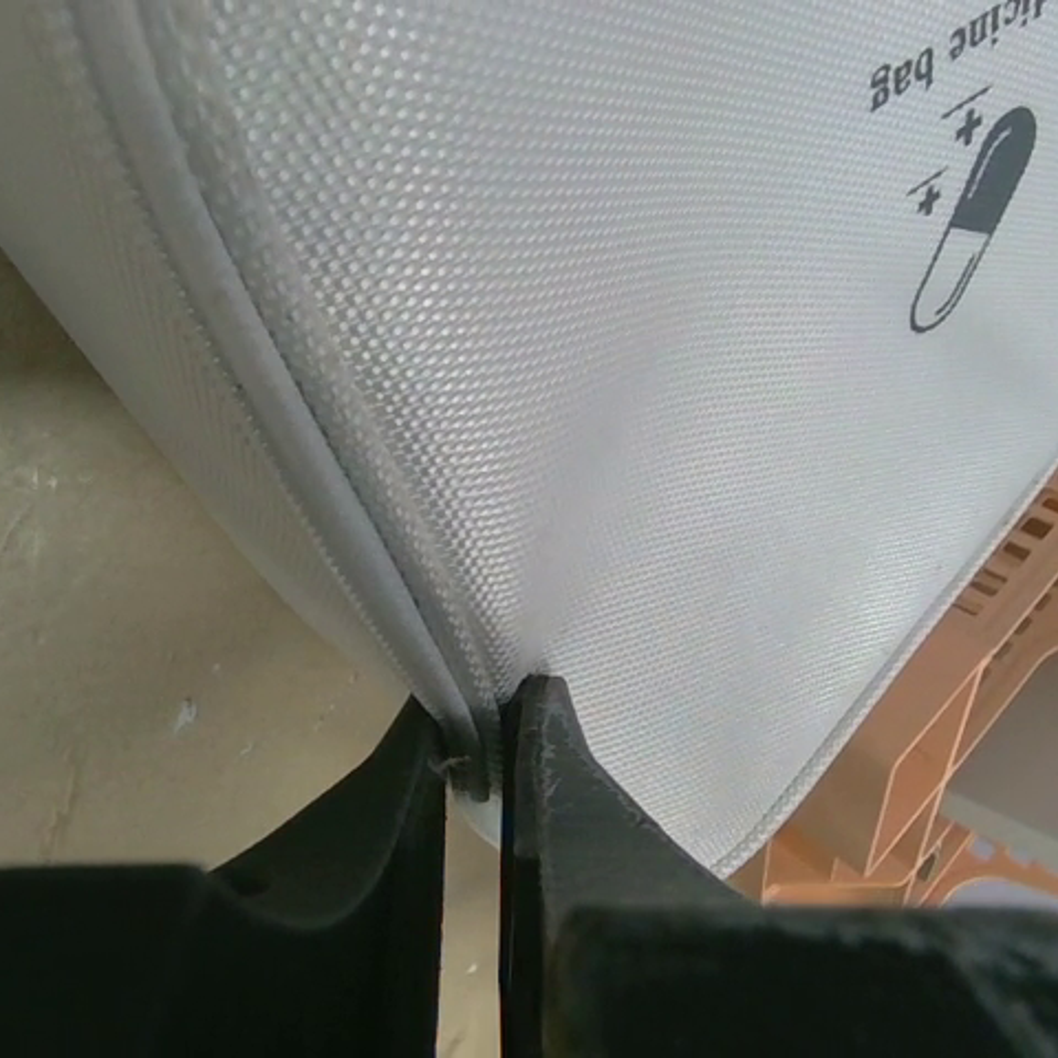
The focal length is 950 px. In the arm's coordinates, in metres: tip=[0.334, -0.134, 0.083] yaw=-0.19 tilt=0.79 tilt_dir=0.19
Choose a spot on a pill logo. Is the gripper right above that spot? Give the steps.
Pill logo: at (1003, 155)
Where the gripper would land: (247, 509)
Error right in the image ≈ 0.118 m
Error up in the image ≈ 0.069 m
Image right, in the arm's axes = (cos(yaw), sin(yaw)) = (cos(-0.19), sin(-0.19)) = (0.982, -0.189)
Image up, in the arm's axes = (-sin(yaw), cos(yaw)) = (0.189, 0.982)
Move = error right × image right + error up × image up = 0.118 × (0.982, -0.189) + 0.069 × (0.189, 0.982) = (0.129, 0.045) m
Target = tip + move = (0.334, -0.134) + (0.129, 0.045) = (0.463, -0.089) m
Distance to move = √(0.129² + 0.045²) = 0.137 m
Lined up (within 0.02 m)? 0.137 ≥ 0.02, so no
